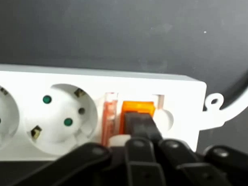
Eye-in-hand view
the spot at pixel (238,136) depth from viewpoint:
24.5 cm
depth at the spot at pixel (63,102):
16.6 cm
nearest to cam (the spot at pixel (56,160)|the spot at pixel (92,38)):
the spot at pixel (56,160)
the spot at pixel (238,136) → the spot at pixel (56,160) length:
17.7 cm
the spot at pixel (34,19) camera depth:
17.8 cm
